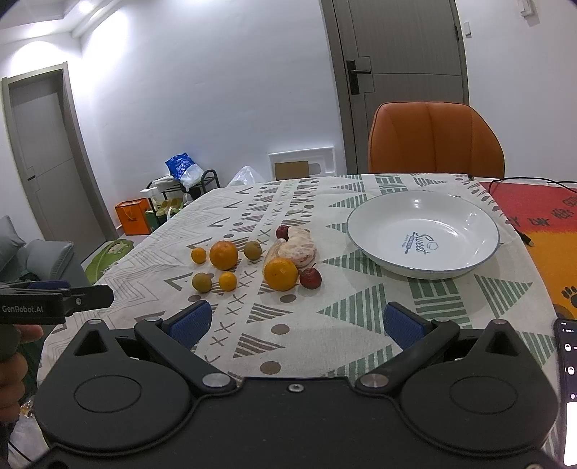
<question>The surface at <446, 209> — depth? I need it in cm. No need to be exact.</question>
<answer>37 cm or so.</answer>
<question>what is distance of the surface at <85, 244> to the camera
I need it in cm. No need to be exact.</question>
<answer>217 cm.</answer>
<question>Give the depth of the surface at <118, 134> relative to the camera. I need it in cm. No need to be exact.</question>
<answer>Somewhere near 204 cm.</answer>
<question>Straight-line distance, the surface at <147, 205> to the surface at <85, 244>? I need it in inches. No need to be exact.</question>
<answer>Looks like 34 in.</answer>
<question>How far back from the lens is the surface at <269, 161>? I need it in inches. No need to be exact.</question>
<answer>Roughly 75 in.</answer>
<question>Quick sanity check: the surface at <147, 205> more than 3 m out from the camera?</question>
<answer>Nope</answer>
